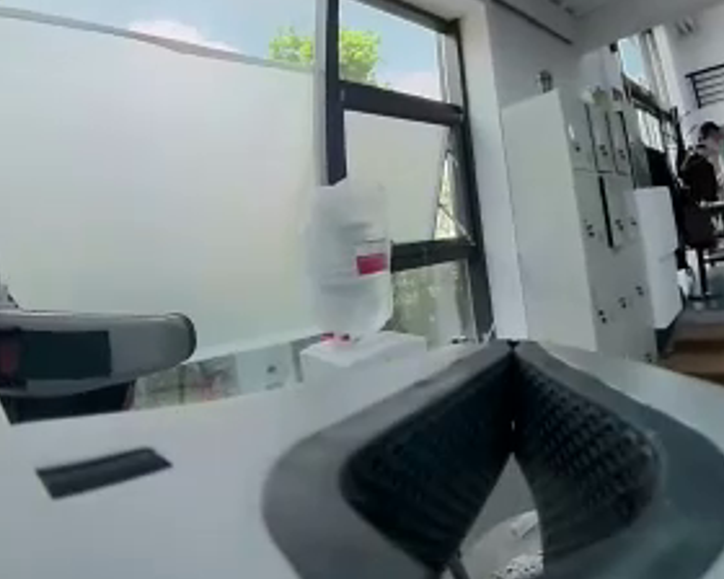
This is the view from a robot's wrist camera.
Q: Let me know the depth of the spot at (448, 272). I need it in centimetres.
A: I'd estimate 231.4 cm.
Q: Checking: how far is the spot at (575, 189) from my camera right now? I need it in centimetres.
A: I'd say 165.3 cm.
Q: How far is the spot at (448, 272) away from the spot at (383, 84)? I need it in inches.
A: Roughly 44.8 in.
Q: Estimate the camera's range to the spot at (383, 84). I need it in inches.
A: Close to 77.6 in.
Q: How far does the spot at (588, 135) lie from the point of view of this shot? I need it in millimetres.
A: It's about 1743 mm away.
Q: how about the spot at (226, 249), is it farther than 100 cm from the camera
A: Yep
